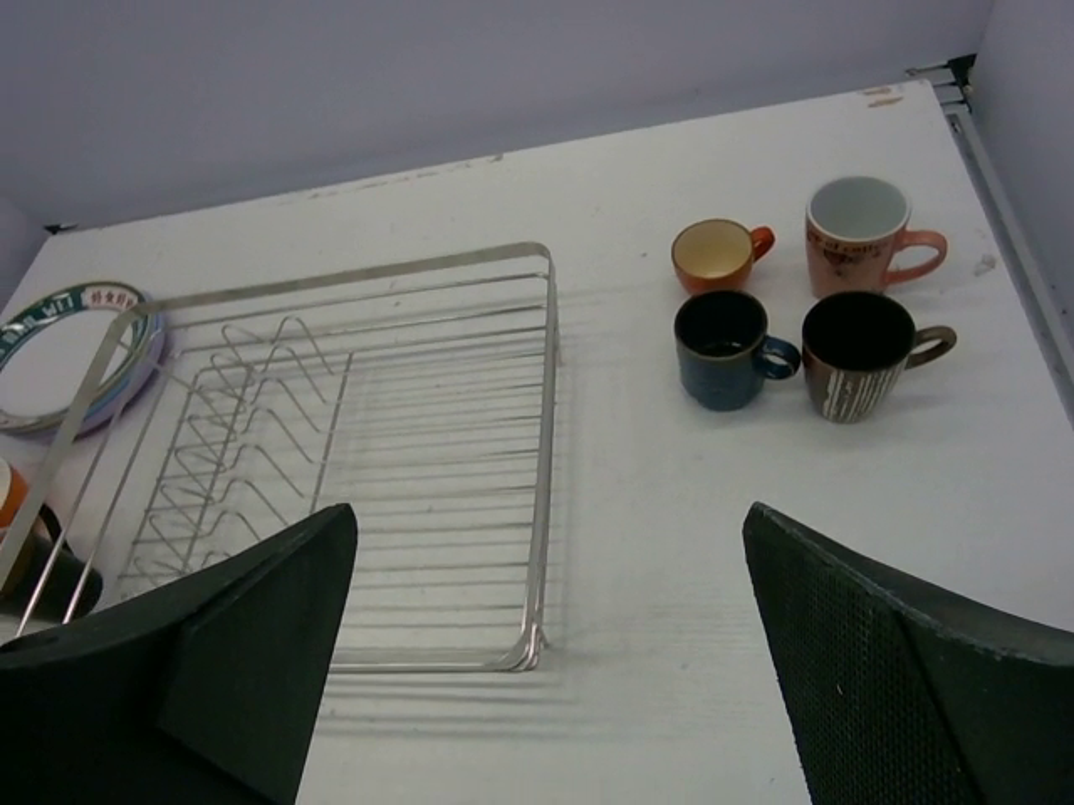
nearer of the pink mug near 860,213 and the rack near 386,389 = The pink mug.
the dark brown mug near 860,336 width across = 3.1 in.
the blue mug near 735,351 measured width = 2.7 in.
